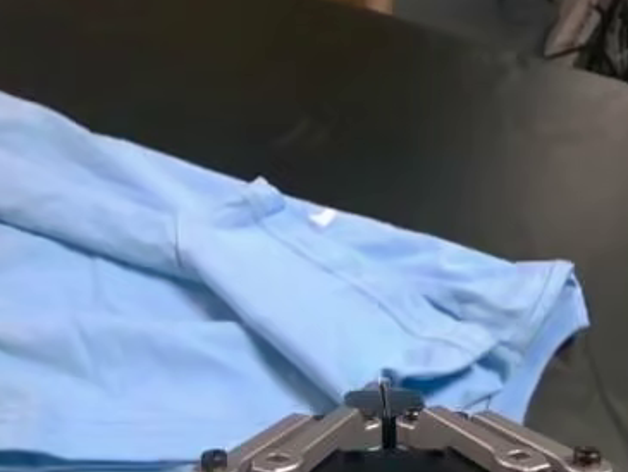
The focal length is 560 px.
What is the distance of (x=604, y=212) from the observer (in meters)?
0.381

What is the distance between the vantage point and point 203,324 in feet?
0.919

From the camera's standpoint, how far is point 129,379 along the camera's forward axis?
26.5 centimetres

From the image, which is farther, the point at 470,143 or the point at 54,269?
the point at 470,143

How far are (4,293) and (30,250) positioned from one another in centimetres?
3.2

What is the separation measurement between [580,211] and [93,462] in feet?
1.088

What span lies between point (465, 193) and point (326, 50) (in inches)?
9.76

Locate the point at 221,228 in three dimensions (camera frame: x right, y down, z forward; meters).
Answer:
(-0.050, -0.004, 0.317)

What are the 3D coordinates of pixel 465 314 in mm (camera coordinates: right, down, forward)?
(79, 40, 285)

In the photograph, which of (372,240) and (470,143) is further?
(470,143)

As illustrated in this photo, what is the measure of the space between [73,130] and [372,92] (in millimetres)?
247

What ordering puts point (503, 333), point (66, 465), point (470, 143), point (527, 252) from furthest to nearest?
point (470, 143) > point (527, 252) > point (503, 333) > point (66, 465)

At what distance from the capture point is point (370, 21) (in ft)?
2.076

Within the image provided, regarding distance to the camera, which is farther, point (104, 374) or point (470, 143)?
point (470, 143)

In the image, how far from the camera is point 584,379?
268 millimetres

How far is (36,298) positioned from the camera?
0.287 m

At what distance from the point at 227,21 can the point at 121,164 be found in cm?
30.5

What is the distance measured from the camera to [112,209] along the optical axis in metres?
0.321

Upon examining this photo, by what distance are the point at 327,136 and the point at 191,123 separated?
10.2 centimetres

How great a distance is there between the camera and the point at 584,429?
9.70 inches

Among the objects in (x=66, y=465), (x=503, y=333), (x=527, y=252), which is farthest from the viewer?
(x=527, y=252)

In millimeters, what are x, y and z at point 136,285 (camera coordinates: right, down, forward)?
(-91, 26, 300)

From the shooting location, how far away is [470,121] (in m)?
0.466
